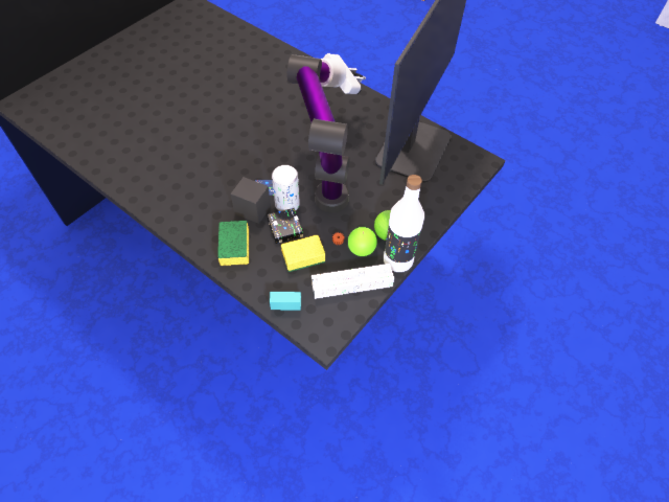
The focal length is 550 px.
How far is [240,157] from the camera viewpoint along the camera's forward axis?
5.184ft

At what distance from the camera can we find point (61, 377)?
1.840 m

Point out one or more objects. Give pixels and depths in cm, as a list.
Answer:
- can (285, 187): 137.8 cm
- box (284, 225): 141.5 cm
- block (285, 300): 127.8 cm
- sponge (233, 243): 136.6 cm

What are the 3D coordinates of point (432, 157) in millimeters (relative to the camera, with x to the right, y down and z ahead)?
(281, -269, 1579)

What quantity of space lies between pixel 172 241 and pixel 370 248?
0.508 meters

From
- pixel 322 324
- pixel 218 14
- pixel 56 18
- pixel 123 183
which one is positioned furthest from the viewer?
pixel 218 14

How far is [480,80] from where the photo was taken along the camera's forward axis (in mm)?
2732

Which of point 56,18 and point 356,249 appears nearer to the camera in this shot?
point 356,249

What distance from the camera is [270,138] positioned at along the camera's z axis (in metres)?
1.624

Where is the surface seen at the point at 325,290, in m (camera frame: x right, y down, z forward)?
(-0.021, 0.093, 1.301)

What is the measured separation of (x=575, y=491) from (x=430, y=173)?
1061 mm

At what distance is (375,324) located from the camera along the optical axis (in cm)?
196.8

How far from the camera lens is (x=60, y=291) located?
6.639 ft

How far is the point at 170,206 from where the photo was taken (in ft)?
4.841

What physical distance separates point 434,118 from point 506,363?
1.220 metres

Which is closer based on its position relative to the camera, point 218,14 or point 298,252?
point 298,252

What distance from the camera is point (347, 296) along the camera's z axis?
1330mm

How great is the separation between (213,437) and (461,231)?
3.967ft
